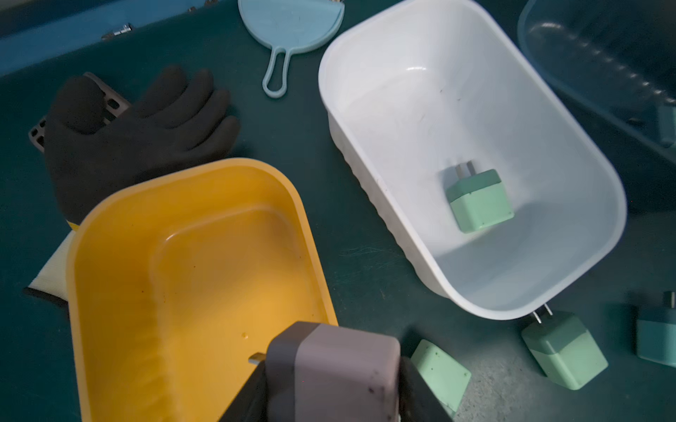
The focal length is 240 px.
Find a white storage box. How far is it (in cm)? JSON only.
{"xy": [435, 97], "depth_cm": 25.0}
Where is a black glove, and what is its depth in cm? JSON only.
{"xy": [174, 132], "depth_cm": 21.5}
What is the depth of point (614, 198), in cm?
17.3
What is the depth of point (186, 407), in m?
0.195
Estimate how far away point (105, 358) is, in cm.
15.7
